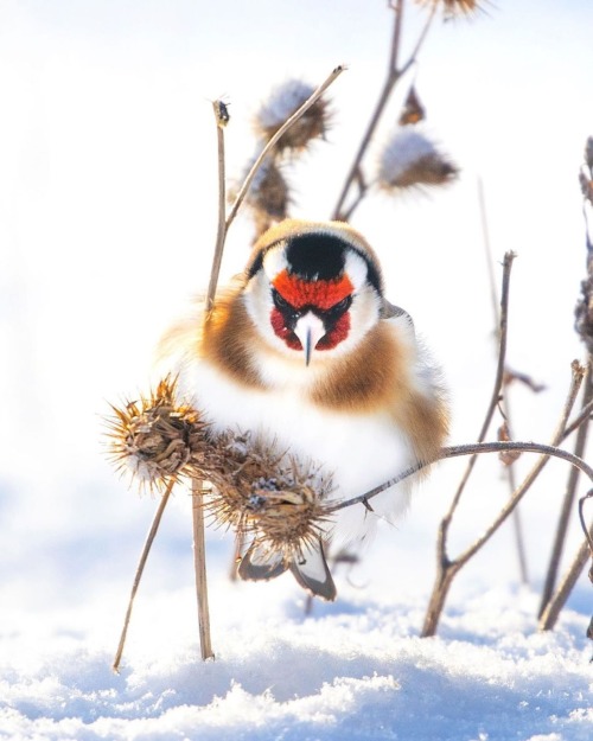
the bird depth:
0.294 m
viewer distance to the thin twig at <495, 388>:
0.327 m
